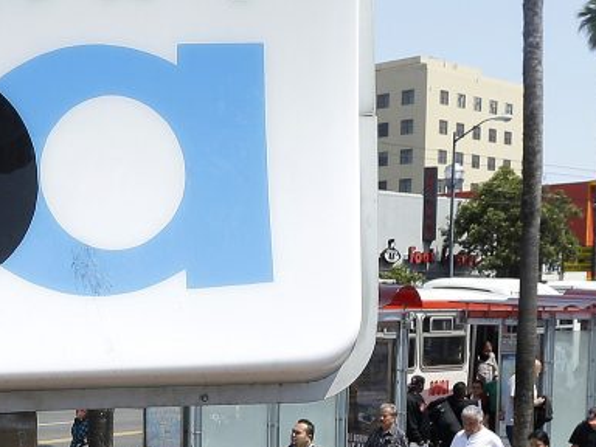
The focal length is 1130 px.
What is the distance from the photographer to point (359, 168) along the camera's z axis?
1843 millimetres

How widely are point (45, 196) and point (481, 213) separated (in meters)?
48.5

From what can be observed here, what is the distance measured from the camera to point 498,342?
2067 cm

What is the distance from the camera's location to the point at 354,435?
17158 mm

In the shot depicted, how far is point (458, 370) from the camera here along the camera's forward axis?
2011 cm

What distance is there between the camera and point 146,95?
1.79 meters

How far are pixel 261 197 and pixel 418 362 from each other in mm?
17653

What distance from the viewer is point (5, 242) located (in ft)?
5.61

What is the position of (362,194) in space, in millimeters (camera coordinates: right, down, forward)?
(102, -44, 1850)

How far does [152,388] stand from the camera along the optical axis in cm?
178

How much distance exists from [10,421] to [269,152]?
60 cm

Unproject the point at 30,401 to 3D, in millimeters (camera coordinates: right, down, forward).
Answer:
(-420, 278, 1739)

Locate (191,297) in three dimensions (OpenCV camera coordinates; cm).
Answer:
(-17, 12, 178)

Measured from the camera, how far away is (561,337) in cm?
1758

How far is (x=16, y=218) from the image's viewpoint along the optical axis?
5.65 ft
